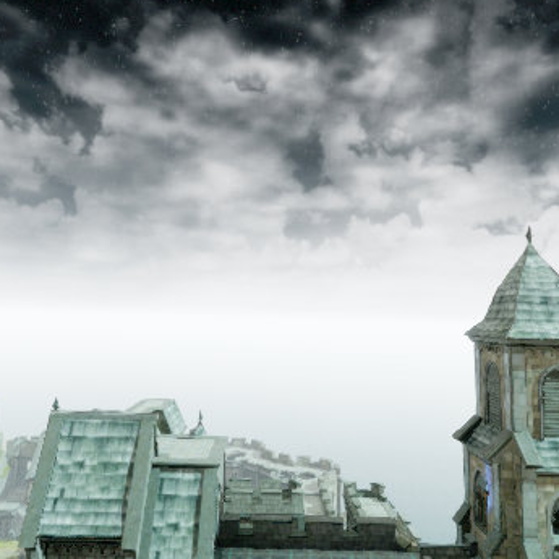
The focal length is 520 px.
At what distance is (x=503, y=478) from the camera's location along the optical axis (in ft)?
90.2

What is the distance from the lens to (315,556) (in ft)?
103

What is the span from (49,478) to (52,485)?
358mm

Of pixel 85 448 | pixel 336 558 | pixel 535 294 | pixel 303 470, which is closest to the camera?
pixel 85 448

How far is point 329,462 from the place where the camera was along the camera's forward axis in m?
79.6

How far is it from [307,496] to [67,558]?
48.1 meters

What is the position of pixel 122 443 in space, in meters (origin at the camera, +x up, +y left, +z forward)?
(-8.66, 8.16, 27.43)

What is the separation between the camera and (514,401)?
1093 inches

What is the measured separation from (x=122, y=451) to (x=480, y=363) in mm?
21271

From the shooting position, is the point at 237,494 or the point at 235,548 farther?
the point at 237,494

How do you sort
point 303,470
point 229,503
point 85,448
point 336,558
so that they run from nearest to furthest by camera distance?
point 85,448
point 336,558
point 229,503
point 303,470

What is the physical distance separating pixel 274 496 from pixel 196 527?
24.7 meters

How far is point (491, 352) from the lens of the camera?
3042 centimetres

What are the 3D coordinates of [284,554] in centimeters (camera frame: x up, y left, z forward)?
(-1646, -30, 3156)

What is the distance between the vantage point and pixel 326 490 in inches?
2612

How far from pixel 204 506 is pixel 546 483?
56.9 ft

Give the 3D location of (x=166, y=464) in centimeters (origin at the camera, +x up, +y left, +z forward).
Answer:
(-993, 599, 2798)

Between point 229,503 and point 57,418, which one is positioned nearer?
point 57,418

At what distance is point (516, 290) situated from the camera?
29409 millimetres

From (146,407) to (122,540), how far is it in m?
27.1

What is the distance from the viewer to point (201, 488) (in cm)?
2783

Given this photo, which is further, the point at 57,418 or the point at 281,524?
the point at 281,524

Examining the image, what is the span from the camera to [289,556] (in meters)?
31.4
